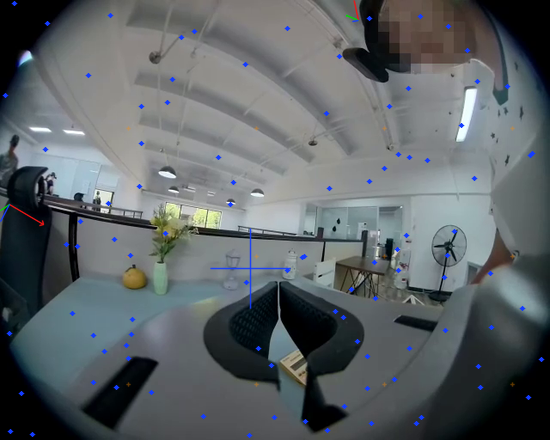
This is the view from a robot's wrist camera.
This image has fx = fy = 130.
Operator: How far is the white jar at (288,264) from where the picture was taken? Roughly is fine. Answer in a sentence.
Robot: The camera is separated from the white jar at (288,264) by 78 cm.
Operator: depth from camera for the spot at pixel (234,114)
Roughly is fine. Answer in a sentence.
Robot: The camera sees the spot at pixel (234,114) at a depth of 251 cm.
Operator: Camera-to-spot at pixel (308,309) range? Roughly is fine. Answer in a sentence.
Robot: In this image, the depth of the spot at pixel (308,309) is roughly 7 cm.
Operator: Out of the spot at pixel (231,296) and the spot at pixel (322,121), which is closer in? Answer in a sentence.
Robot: Measured from the camera, the closer of the spot at pixel (231,296) and the spot at pixel (322,121) is the spot at pixel (231,296).
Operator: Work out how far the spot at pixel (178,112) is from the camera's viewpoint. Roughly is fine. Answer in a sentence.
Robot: The depth of the spot at pixel (178,112) is 223 cm.
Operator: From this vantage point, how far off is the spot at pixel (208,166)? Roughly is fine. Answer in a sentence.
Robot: In this image, the depth of the spot at pixel (208,166) is roughly 445 cm.
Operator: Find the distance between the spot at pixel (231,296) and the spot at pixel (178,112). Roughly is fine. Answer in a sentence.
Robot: Measured point to point, the spot at pixel (231,296) and the spot at pixel (178,112) are 410 cm apart.
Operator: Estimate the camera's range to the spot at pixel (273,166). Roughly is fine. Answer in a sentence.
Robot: Looking through the camera, the spot at pixel (273,166) is about 493 cm away.
